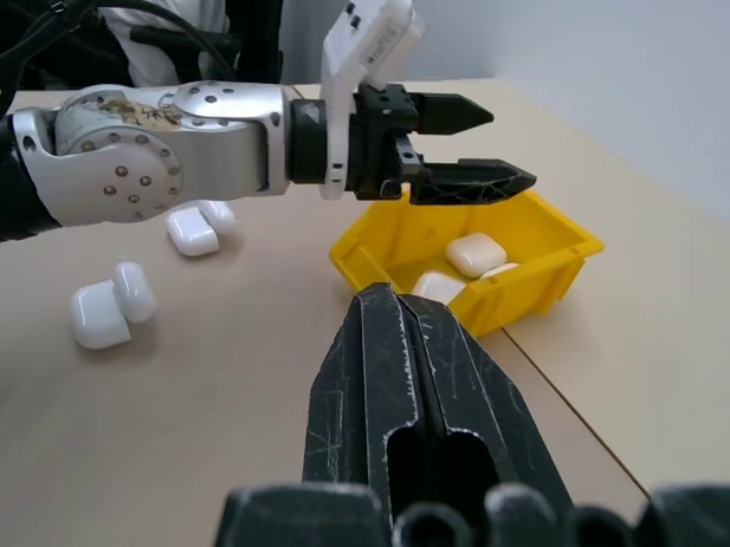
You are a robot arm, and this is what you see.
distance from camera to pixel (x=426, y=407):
6.2 cm
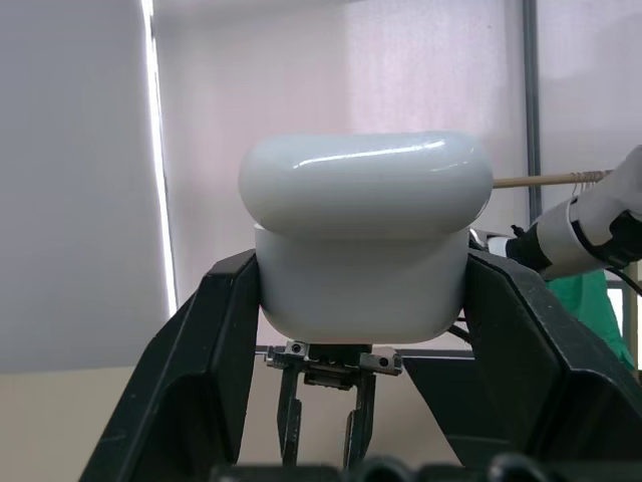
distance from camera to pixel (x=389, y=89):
100.4 cm
